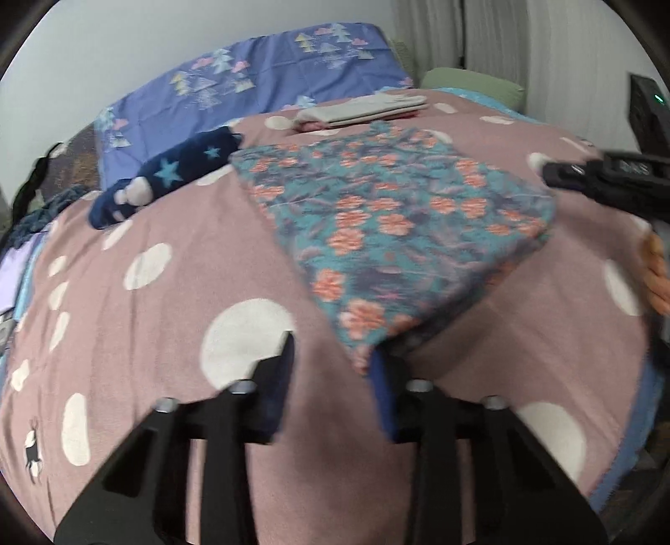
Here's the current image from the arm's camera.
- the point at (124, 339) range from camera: 15 cm.
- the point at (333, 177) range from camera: 22 cm.
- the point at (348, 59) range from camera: 89 cm.
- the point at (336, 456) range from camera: 10 cm.
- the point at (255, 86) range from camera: 83 cm.
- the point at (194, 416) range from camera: 7 cm.
